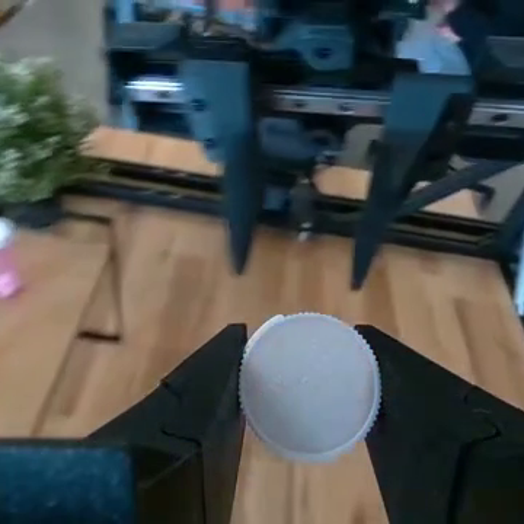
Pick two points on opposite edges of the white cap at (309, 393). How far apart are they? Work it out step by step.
True span: about 2.5 cm
Edges: (309, 313), (309, 460)
Span in the image = 460 - 313 = 147 px
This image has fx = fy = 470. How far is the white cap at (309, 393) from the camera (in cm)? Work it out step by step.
Depth = focal length * true span / span in the image = 470 * 2.5 / 147 = 8.0 cm
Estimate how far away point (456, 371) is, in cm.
56.8
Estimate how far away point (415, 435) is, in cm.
7.3
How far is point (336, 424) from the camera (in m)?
0.08
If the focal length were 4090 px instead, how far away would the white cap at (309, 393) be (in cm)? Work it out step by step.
Depth = focal length * true span / span in the image = 4090 * 2.5 / 147 = 69.6 cm
